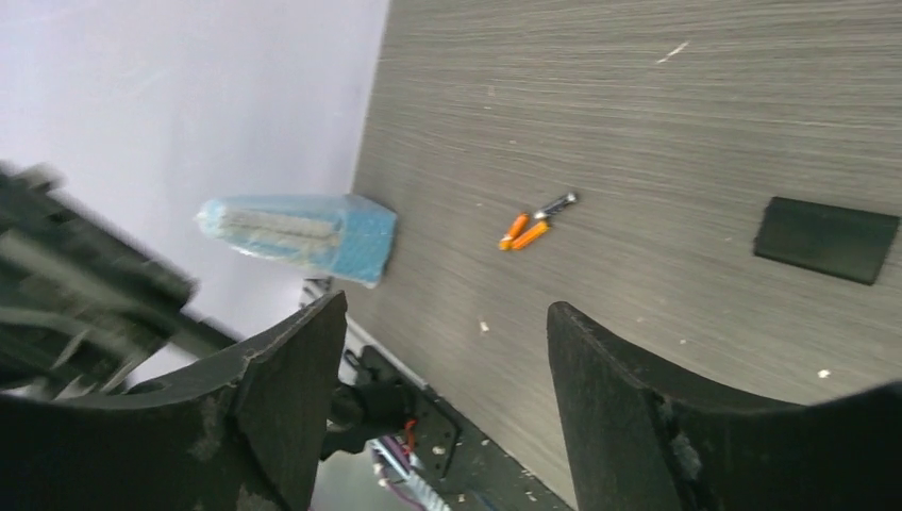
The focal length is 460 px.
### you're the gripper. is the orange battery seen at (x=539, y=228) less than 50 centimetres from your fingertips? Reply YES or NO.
YES

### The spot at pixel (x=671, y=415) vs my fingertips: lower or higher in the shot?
lower

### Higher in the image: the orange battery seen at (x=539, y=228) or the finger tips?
the orange battery seen at (x=539, y=228)

